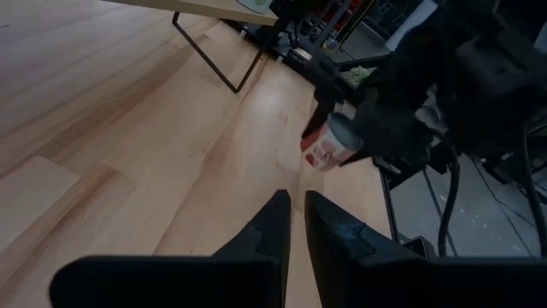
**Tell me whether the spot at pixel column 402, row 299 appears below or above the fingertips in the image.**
The spot at pixel column 402, row 299 appears below the fingertips in the image.

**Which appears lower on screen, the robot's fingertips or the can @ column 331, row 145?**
The robot's fingertips are lower in the image.

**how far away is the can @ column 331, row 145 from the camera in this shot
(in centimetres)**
Maybe 34.1 cm.

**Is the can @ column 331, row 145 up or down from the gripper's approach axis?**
Move down.

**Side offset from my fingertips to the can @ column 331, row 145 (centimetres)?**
Close to 5.8 cm right.

